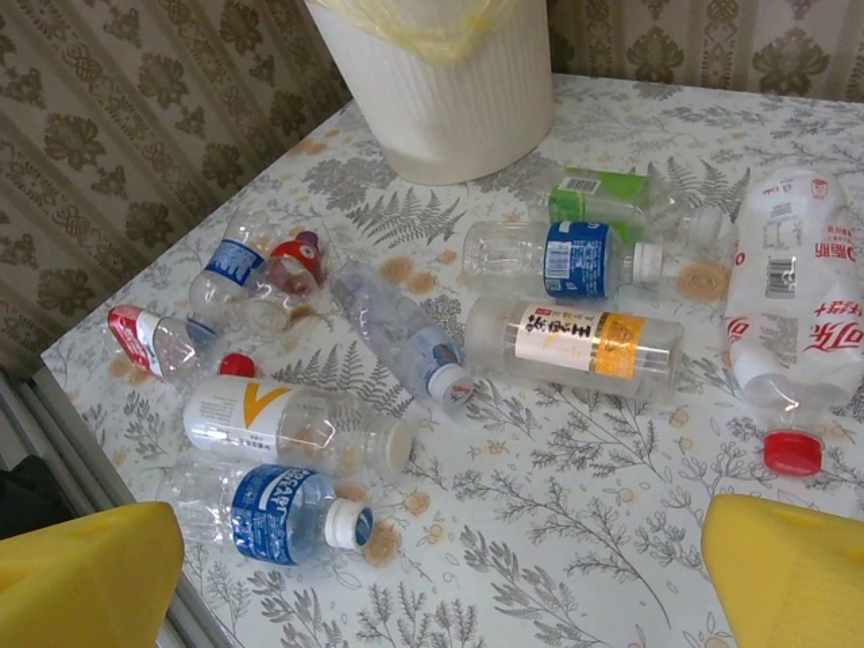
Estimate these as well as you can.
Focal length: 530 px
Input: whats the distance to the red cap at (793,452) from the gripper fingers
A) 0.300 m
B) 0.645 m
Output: A)
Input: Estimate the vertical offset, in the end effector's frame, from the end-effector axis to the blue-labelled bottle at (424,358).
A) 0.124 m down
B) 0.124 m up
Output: A)
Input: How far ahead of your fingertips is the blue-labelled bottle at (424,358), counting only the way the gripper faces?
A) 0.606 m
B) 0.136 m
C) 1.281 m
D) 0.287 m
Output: D)
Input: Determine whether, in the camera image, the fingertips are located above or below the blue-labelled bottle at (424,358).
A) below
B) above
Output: A)
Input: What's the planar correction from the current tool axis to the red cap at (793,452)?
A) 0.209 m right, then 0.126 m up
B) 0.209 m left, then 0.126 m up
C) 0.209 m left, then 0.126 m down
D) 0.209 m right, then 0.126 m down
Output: D)
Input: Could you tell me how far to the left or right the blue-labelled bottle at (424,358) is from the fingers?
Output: 0.008 m left
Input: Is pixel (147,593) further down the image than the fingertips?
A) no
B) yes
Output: B)
